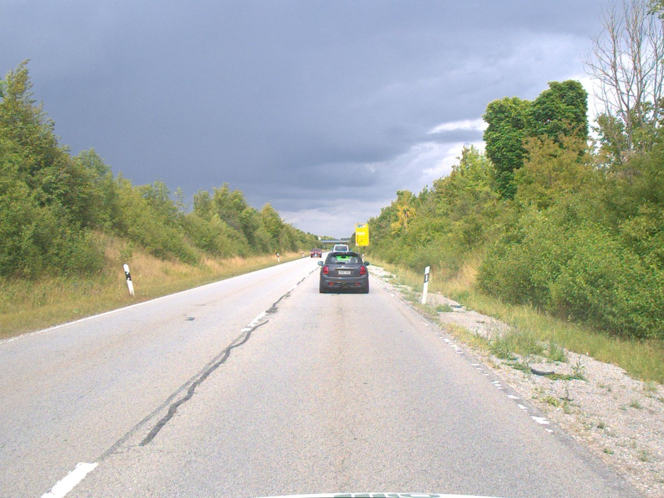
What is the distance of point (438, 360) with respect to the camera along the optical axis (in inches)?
365

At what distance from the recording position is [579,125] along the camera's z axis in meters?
30.8

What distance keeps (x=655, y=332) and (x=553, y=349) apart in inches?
89.1

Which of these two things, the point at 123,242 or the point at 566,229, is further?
the point at 123,242

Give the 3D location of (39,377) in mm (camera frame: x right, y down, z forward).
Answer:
(-3429, 1432, 7964)

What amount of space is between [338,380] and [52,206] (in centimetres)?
2092

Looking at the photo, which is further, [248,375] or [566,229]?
[566,229]

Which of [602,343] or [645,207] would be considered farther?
[645,207]

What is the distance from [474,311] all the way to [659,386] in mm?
10464

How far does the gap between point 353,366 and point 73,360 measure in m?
3.83

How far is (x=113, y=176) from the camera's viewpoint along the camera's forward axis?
119 ft

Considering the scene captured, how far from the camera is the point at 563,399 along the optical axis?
6.66m

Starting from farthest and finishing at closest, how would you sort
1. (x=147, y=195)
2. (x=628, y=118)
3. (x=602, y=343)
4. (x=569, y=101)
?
(x=147, y=195), (x=569, y=101), (x=628, y=118), (x=602, y=343)

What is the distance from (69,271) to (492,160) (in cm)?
2594

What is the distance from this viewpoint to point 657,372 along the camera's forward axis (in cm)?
896

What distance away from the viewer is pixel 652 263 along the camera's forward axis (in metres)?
13.8

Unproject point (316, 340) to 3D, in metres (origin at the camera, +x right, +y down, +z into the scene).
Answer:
(-0.26, 1.46, 11.27)

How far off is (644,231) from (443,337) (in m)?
5.11

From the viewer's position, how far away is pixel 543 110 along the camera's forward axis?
31.2 meters

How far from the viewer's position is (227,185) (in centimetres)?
7565

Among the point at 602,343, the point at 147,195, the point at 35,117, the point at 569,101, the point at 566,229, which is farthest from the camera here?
the point at 147,195

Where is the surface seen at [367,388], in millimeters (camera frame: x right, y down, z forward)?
(390, 1452, 7339)

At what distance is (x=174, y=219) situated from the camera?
169 feet
